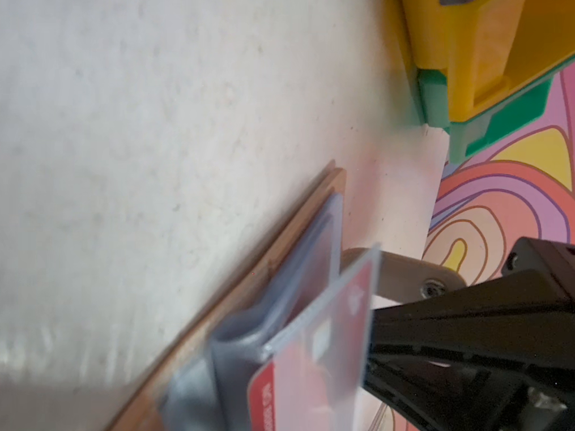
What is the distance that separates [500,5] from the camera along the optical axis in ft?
0.446

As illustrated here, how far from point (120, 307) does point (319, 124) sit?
0.273 feet

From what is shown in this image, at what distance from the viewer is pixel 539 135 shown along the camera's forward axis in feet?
2.237

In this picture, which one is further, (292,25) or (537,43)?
(537,43)

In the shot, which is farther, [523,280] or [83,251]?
[523,280]

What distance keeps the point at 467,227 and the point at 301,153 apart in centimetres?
66.5

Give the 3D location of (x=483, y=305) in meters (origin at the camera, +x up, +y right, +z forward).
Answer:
(-0.030, 0.067, 0.139)

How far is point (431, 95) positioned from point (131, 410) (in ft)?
0.829

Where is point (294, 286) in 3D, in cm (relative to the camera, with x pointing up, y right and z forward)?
(-1.8, 0.1, 9.7)

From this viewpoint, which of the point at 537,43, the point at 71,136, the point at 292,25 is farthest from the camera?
the point at 537,43

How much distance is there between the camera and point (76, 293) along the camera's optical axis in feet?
0.159

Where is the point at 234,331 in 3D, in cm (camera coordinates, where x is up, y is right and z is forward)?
(-2.4, -1.2, 7.9)

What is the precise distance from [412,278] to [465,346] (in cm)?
3.7

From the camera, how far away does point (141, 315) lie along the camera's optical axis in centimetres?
6.1

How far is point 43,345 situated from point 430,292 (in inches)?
5.62

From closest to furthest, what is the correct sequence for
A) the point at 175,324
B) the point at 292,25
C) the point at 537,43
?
the point at 175,324 → the point at 292,25 → the point at 537,43

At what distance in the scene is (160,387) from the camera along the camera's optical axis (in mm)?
67

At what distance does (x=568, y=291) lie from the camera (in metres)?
0.139

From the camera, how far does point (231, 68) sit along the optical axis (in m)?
0.072

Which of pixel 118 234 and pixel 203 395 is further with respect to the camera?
pixel 203 395

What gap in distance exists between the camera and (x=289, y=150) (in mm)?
103

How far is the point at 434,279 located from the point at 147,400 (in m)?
0.125

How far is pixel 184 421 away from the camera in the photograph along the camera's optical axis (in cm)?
7.5
